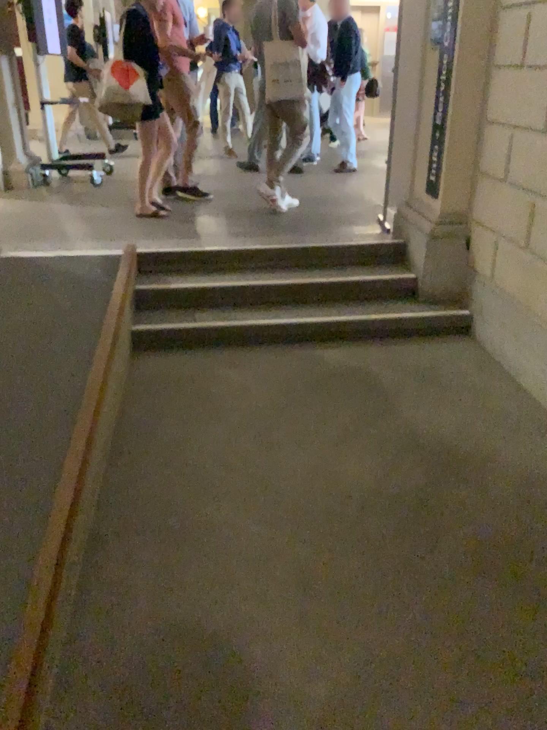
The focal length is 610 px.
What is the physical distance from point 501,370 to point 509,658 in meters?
1.85

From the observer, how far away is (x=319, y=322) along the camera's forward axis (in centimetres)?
362

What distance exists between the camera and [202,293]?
12.6 ft

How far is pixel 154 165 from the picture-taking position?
15.2 ft

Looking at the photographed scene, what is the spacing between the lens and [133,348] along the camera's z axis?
3484 mm

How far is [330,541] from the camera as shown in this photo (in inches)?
84.0

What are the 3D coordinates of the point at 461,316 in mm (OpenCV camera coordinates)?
(1172, -251, 3791)

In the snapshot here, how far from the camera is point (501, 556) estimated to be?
207 cm

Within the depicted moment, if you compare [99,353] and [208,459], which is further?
[99,353]

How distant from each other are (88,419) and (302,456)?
890 mm

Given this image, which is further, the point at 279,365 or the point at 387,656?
the point at 279,365

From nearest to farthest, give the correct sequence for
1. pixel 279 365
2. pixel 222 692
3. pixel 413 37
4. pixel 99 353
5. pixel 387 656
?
pixel 222 692 < pixel 387 656 < pixel 99 353 < pixel 279 365 < pixel 413 37

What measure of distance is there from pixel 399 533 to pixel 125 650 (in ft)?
3.24

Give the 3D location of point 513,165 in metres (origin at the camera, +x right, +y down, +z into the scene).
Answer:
(1.22, -0.97, 3.11)

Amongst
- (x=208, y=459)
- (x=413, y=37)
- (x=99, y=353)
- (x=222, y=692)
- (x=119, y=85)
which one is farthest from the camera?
(x=119, y=85)

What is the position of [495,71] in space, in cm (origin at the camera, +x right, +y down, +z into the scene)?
(119, -152, 326)

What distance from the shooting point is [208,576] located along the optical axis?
6.53 feet

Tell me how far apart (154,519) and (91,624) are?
0.48 meters

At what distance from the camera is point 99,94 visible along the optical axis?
4359 mm

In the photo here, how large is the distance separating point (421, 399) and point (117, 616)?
1.79 meters

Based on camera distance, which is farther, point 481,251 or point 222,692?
point 481,251

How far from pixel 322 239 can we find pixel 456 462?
85.4 inches

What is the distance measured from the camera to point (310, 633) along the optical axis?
5.88 feet
